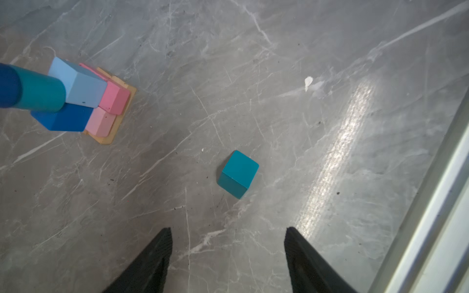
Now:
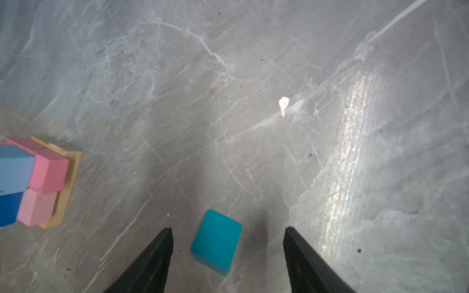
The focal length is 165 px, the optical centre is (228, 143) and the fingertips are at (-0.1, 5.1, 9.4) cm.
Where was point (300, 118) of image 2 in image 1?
[318, 94]
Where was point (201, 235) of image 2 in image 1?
[230, 164]
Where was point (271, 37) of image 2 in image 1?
[309, 28]
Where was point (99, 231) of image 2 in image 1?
[143, 154]
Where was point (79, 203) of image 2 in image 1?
[128, 129]
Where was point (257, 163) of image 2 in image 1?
[279, 122]
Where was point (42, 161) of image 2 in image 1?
[113, 87]
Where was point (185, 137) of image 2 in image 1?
[227, 92]
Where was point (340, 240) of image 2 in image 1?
[326, 184]
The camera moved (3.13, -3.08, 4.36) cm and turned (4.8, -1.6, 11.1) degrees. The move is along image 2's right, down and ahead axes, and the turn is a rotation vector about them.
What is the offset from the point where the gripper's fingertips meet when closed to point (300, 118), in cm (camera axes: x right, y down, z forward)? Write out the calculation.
In image 1: (318, 94)
Lens distortion: small, but non-square pixels can throw off triangulation
Estimated depth ≈ 12.0 cm
Right of the camera = (x − centre x) × depth / focal length = (300 − 228) × 12.0 / 165 = 5.2 cm
Down from the camera = (y − centre y) × depth / focal length = (118 − 143) × 12.0 / 165 = -1.8 cm
From the fingertips = (right, down, depth) − fingertips = (5.2, -1.8, 12.0) − (-0.1, 5.1, 9.4) = (5.3, -6.9, 2.6) cm
Between the fingers? no
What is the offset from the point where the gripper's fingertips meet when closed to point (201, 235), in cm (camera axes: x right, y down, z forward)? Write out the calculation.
In image 1: (230, 164)
Lens distortion: small
Corrected for the turn = (230, 164) rotated by (-4.8, 1.6, -11.1) degrees = (240, 177)
Parallax in y = 177 − 235 = -58 px
Pixels from centre = 177 − 143 = 34 px
Depth = (focal length × move down − pixels from centre × move ahead) / parallax = (165 × (-3.08) − 34 × 4.36) / (-58) = (-508.2 − 148.24) / (-58) = -656.44 / (-58) = 11.3 cm
Right of the camera ≈ -1.8 cm
Down from the camera ≈ 5.9 cm
From the fingertips = (right, down, depth) − fingertips = (-1.8, 5.9, 11.3) − (-0.1, 5.1, 9.4) = (-1.7, 0.8, 1.9) cm
Between the fingers? maybe
